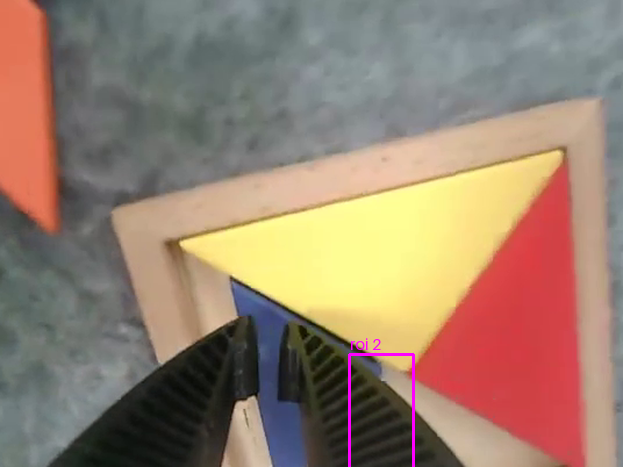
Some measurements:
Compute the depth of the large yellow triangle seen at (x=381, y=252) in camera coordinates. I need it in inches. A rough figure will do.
6 in.

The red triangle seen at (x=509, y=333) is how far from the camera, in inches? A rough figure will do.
6 in.

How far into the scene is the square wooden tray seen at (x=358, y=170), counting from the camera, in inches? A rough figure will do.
5 in.

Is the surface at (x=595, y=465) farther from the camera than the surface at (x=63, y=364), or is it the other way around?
The surface at (x=595, y=465).

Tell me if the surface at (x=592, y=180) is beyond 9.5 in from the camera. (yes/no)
No.

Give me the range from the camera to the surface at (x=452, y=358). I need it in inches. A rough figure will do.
6 in.

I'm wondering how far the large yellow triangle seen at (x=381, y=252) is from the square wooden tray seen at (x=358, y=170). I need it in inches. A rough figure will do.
1 in.

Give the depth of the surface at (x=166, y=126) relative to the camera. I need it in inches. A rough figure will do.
5 in.

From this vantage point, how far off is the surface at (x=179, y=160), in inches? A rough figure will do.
5 in.

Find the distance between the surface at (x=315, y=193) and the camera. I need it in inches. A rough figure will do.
5 in.

